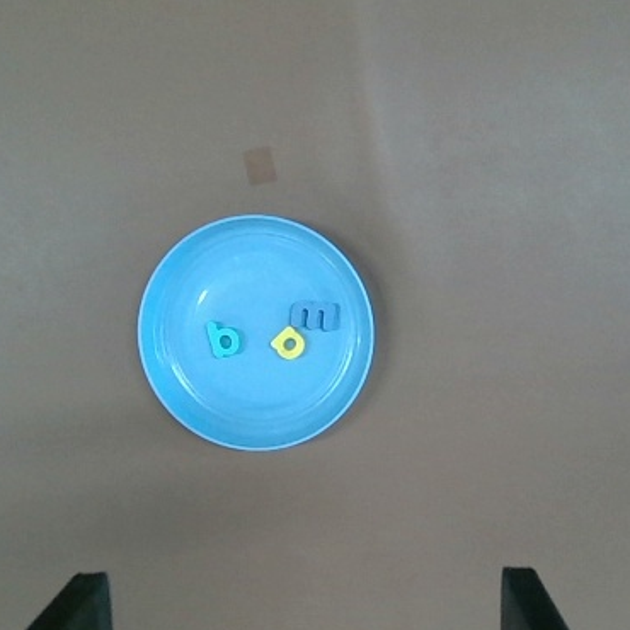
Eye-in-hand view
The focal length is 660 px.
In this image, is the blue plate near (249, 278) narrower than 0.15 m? No
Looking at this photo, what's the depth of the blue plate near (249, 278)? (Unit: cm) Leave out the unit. 56.7
